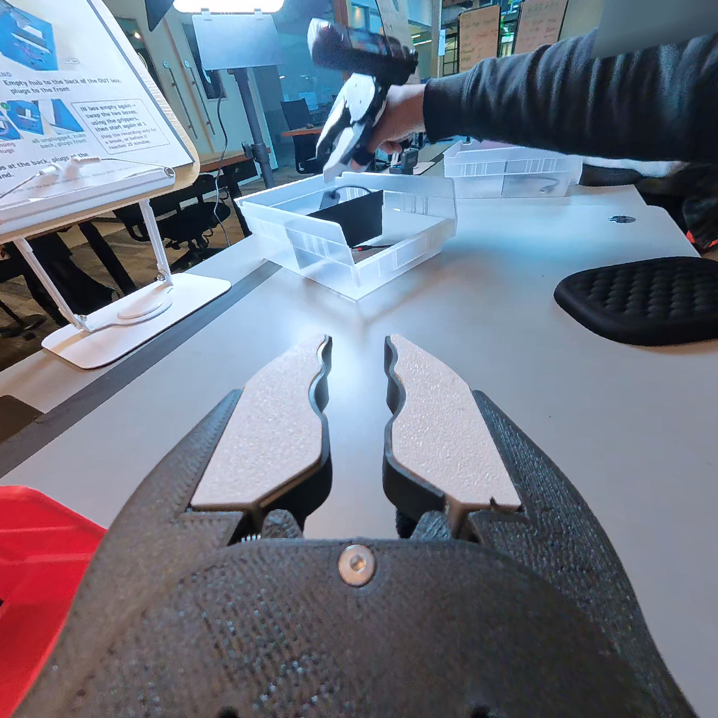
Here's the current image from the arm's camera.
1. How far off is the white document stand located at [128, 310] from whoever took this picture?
436 mm
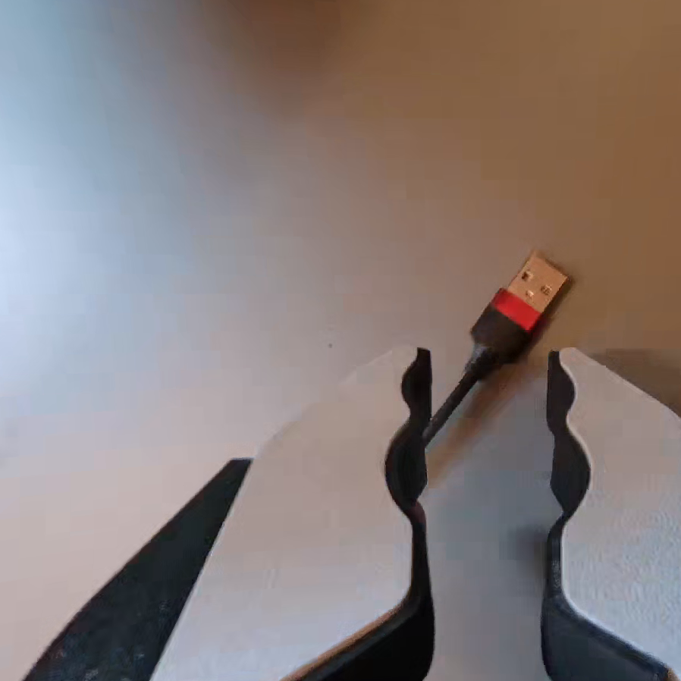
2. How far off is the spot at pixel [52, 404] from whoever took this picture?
193 mm
